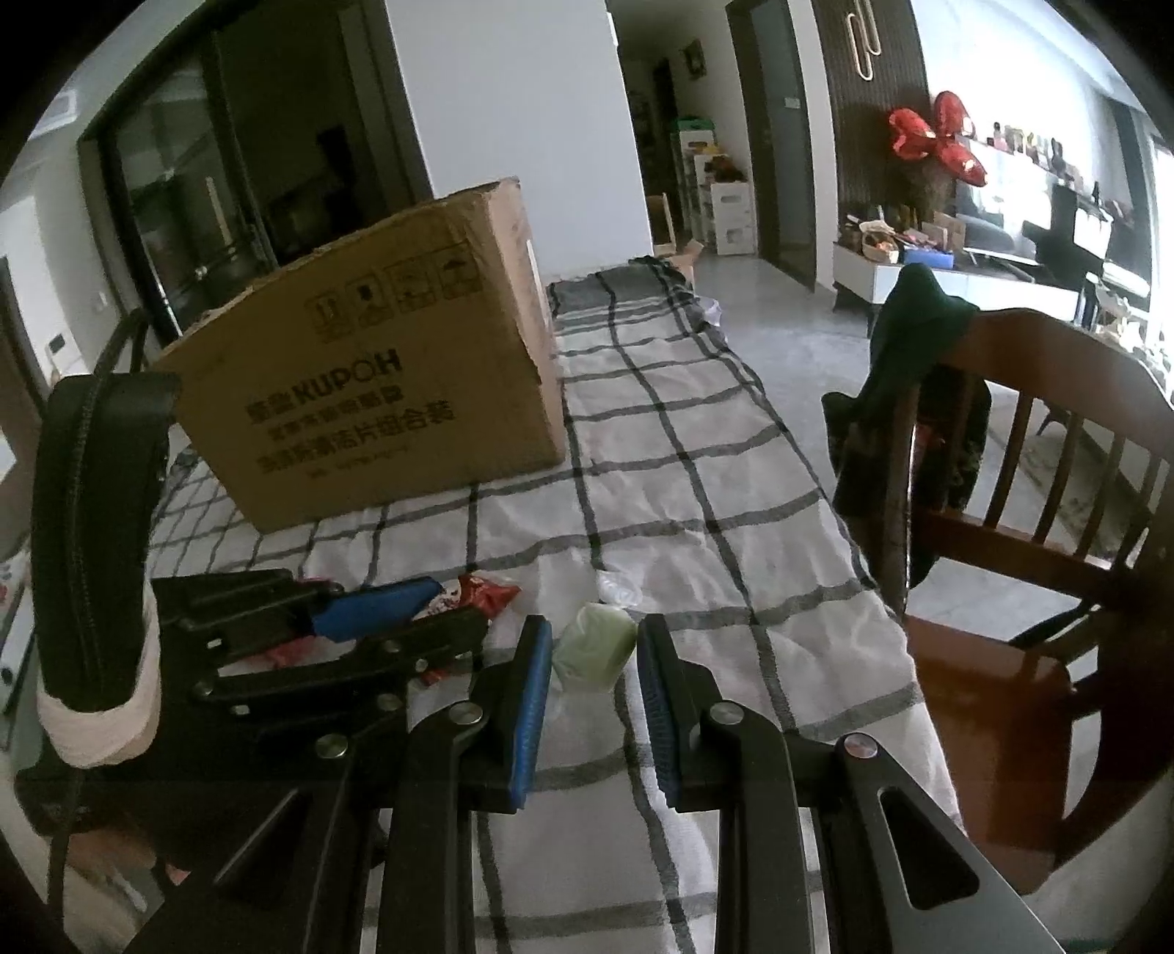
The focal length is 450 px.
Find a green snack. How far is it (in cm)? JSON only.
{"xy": [593, 650], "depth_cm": 11.4}
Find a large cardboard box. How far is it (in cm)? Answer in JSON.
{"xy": [389, 365], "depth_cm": 19.1}
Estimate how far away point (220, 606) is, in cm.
11.2
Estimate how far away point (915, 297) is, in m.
0.22
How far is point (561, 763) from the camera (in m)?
0.14
